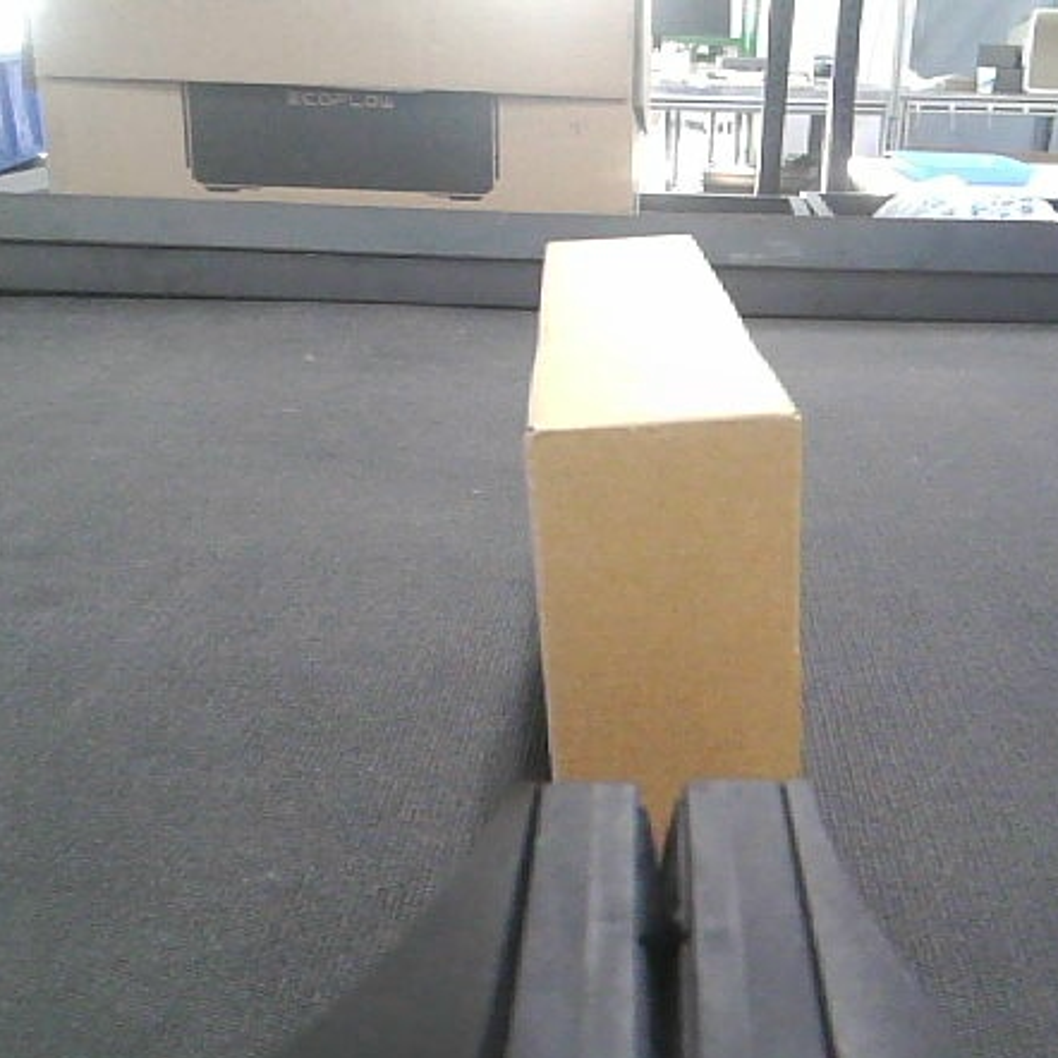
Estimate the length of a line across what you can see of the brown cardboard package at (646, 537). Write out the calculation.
True size ≈ 5.6 cm
Edges: (532, 537), (800, 537)
Apparent size = 800 − 532 = 268 px
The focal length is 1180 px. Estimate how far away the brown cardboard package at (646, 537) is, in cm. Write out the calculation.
Depth = focal length × true size / apparent size = 1180 × 5.6 / 268 = 24.7 cm
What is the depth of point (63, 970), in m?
0.302
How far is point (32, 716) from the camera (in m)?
0.405
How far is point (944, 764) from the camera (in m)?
0.386
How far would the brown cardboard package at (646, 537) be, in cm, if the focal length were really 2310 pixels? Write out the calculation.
Depth = focal length × true size / apparent size = 2310 × 5.6 / 268 = 48.3 cm
